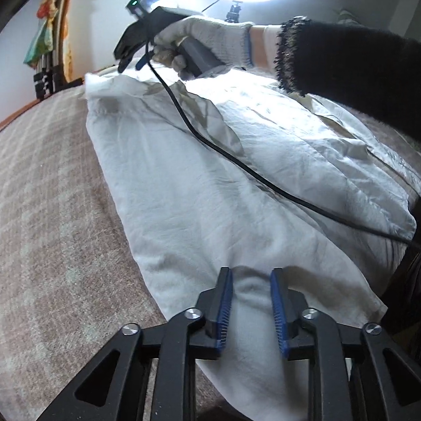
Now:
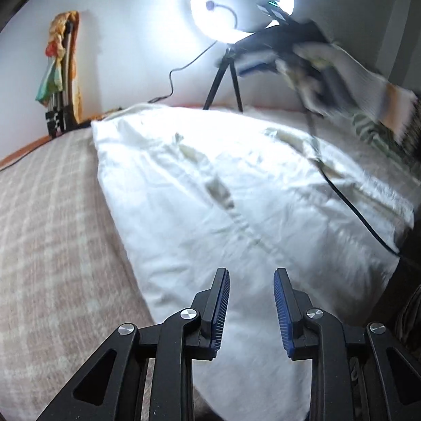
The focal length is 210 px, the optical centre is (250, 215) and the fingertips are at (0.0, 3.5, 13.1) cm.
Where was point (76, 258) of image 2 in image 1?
[56, 218]
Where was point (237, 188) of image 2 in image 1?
[246, 136]
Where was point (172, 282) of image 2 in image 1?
[174, 240]
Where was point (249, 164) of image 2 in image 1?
[258, 114]
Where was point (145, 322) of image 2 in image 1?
[138, 294]
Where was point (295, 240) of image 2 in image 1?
[315, 194]
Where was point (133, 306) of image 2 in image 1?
[122, 272]
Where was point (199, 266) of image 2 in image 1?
[207, 220]
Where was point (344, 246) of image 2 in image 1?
[363, 206]
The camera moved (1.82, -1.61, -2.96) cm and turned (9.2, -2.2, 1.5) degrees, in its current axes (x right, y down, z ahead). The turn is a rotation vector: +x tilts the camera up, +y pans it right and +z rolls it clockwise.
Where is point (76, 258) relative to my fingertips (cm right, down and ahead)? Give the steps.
Match in image 1: (56, 218)
Lens distortion: too large to triangulate
Estimated depth ~ 14.4 cm
Right of the camera ~ -16.5 cm
Down from the camera ~ 4.2 cm
Offset = (right, down, depth) - fingertips = (-16.5, 4.2, 14.4) - (0.0, 3.5, 13.1) = (-16.5, 0.7, 1.3) cm
Between the fingers? no
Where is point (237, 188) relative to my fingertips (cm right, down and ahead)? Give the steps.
Match in image 1: (246, 136)
Lens distortion: small
Corrected for the turn = (246, 136) rotated by (-9.2, 2.2, -1.5) degrees = (253, 173)
Parallax in x = 253 - 237 = 16 px
Pixels from centre = 253 - 250 = 3 px
Depth = (focal length * move right - pixels from centre * move ahead) / parallax = (210 * 1.82 - 3 * (-2.96)) / 16 = (382.2 - (-8.88)) / 16 = 391.08 / 16 = 24.4 cm
Right of the camera = (x - centre x) * depth / focal length = (237 - 250) * 24.4 / 210 = -1.5 cm
Down from the camera = (y - centre y) * depth / focal length = (188 - 215) * 24.4 / 210 = -3.1 cm
Offset = (right, down, depth) - fingertips = (-1.5, -3.1, 24.4) - (0.0, 3.5, 13.1) = (-1.5, -6.6, 11.3) cm
Between the fingers? no
